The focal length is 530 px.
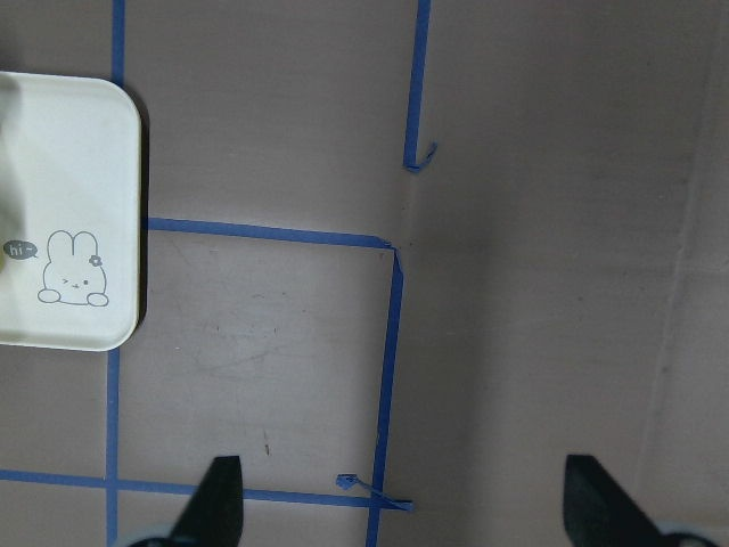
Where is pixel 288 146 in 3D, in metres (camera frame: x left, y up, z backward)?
(0.065, 0.107, -0.435)

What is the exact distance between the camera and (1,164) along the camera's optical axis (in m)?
0.43

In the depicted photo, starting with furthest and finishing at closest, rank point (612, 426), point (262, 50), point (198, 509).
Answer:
1. point (612, 426)
2. point (262, 50)
3. point (198, 509)

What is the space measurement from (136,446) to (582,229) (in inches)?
17.20

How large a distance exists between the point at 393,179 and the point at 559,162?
0.457 ft

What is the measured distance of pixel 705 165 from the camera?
44.3 centimetres

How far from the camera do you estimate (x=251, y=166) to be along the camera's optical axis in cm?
43.8

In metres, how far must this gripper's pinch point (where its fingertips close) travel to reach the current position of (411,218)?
0.31

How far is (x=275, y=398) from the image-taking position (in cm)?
47.0

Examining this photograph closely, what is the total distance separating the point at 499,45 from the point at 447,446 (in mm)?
346

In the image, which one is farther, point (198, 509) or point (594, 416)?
point (594, 416)

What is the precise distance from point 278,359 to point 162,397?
0.11 meters

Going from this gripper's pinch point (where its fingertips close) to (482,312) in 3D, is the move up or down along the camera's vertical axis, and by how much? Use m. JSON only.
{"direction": "up", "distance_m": 0.025}

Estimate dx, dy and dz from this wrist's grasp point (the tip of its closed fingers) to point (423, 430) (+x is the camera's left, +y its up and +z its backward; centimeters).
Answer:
(-3.8, -8.2, -31.6)

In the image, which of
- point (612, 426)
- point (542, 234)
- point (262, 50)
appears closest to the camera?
point (262, 50)

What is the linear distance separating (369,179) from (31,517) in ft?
1.44

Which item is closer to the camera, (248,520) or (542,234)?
(542,234)

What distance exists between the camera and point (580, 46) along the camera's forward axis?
0.43 meters

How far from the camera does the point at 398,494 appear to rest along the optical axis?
19.13 inches

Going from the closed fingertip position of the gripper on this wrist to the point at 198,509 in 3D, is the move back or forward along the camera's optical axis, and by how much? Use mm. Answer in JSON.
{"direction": "back", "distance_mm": 45}

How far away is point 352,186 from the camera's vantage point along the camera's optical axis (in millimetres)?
441

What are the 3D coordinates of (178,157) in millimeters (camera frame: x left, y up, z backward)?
(156, 97, -435)

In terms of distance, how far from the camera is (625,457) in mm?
484

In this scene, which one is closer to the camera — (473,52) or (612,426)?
(473,52)

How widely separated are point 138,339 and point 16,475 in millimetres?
176

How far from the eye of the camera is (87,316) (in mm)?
454

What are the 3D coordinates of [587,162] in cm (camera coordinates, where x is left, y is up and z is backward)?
(-18.3, 9.5, -44.1)
